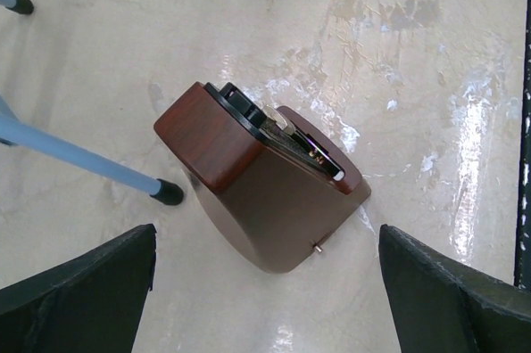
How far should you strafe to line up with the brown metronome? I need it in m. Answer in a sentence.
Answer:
Centering the tool tip on the brown metronome calls for a sideways translation of 0.006 m right.
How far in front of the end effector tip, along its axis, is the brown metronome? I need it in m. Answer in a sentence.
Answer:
The approach-axis offset between the TCP and the brown metronome is 0.025 m.
